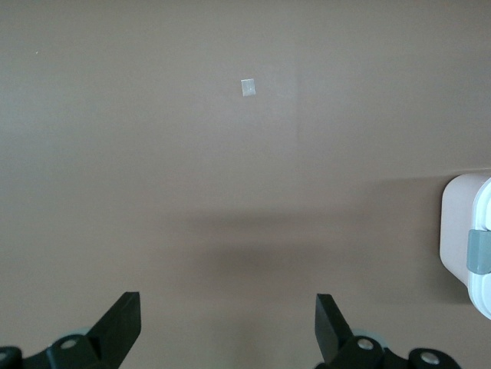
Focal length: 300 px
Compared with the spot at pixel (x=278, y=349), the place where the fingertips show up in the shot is higher.
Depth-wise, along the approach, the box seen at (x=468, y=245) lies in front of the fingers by 11 in.
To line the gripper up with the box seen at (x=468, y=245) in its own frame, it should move 13 in to the right and 2 in down.
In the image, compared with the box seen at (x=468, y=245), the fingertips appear lower.
